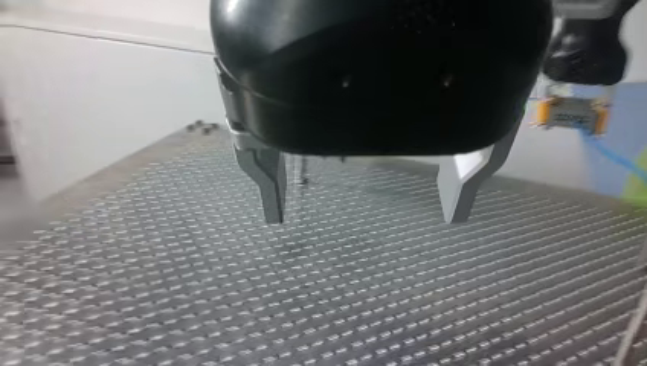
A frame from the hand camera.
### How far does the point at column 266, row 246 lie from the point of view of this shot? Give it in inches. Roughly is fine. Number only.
19

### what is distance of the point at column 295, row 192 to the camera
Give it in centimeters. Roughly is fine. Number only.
61

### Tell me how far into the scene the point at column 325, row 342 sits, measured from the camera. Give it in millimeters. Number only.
377

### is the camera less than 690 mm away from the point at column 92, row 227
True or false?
True

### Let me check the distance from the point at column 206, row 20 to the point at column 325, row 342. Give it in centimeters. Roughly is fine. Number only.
137

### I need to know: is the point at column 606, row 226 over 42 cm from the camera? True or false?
True

